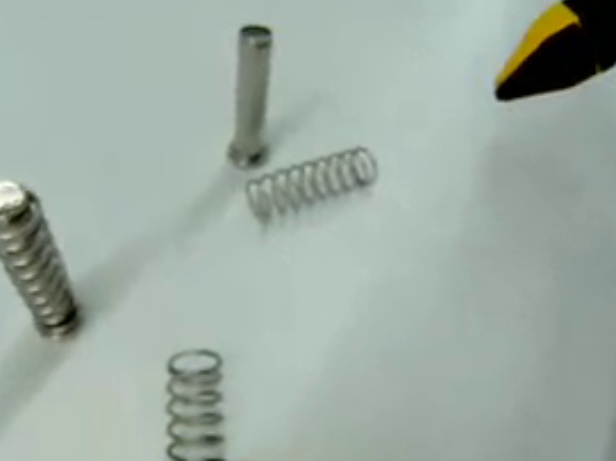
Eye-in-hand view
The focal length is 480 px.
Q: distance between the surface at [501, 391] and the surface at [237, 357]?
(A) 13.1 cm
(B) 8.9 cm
B
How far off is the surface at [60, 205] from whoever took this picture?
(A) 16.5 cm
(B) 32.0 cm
A
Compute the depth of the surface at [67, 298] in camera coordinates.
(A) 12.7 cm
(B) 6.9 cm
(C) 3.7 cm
A
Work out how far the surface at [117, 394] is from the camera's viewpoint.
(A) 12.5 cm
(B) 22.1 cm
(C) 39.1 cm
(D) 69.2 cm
A
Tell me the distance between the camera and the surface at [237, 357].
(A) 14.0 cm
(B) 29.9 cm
A
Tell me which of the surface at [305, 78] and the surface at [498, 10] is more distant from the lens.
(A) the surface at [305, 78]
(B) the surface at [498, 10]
B
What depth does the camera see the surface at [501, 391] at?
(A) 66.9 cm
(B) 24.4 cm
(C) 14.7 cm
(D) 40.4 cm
C
